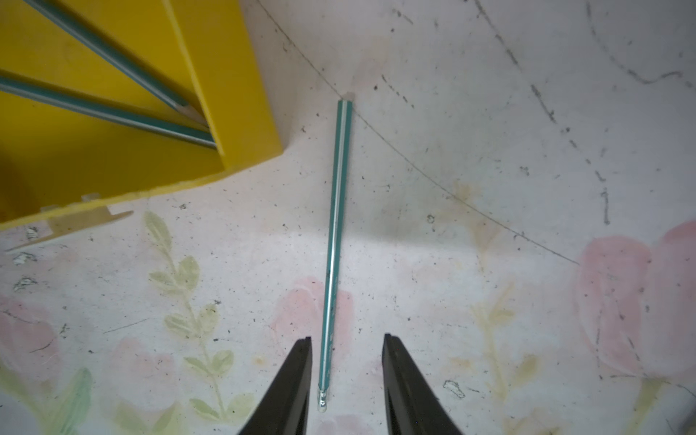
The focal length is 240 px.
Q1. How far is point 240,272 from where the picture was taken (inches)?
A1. 6.0 inches

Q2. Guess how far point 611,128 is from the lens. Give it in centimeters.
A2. 11.7 centimeters

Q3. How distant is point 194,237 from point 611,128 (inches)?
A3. 9.0 inches

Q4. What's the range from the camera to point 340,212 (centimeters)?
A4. 13.7 centimeters

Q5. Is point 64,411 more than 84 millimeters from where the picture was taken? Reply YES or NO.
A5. YES

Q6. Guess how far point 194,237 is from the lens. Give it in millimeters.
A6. 149 millimeters

